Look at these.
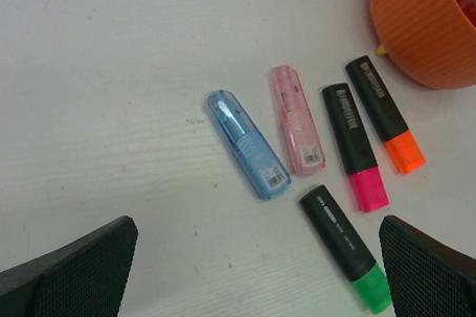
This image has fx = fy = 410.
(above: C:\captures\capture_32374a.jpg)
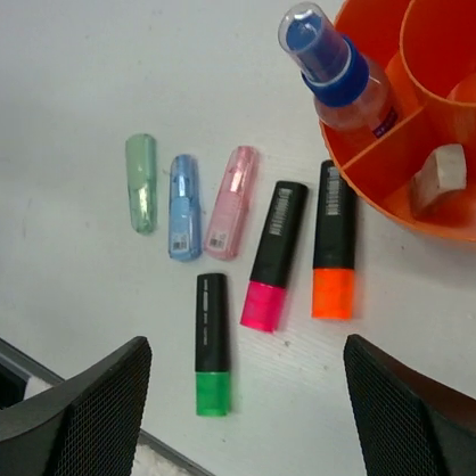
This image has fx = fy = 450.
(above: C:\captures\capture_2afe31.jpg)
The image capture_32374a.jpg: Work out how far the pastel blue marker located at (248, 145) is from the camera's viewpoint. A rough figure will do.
0.29 metres.
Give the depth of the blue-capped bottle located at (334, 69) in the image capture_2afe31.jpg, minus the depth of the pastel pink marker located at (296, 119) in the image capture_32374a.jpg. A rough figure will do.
-0.15 metres.
